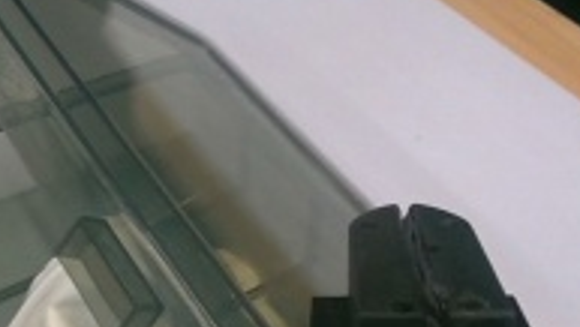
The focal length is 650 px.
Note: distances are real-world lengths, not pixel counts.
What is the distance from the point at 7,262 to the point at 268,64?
16.8 cm

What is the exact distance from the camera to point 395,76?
36.0 cm

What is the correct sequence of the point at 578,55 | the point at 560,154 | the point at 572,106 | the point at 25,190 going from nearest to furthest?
the point at 25,190
the point at 560,154
the point at 572,106
the point at 578,55

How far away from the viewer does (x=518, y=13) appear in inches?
18.03

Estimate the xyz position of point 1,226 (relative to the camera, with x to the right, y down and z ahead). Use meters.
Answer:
(-0.113, 0.025, 0.265)

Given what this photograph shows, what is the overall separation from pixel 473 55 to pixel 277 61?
116 mm

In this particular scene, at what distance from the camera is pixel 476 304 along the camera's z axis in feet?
0.256

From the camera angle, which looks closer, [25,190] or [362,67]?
[25,190]

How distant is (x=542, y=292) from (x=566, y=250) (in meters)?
0.029

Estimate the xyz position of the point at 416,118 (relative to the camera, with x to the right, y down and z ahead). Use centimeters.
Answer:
(6.5, -2.3, 33.4)

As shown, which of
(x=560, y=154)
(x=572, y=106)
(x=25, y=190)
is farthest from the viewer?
(x=572, y=106)

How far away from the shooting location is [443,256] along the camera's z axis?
90 mm

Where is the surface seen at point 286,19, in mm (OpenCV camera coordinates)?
(-1, -84, 391)

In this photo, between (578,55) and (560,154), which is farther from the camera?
(578,55)

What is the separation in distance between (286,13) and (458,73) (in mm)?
107

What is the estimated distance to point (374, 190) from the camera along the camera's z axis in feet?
0.971

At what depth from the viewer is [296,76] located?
0.353 meters

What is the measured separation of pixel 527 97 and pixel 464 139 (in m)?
0.059

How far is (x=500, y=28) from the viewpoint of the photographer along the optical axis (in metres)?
0.443

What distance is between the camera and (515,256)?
273 millimetres

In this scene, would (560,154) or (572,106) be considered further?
(572,106)

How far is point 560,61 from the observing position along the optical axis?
0.419 metres

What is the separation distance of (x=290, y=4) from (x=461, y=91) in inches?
4.66
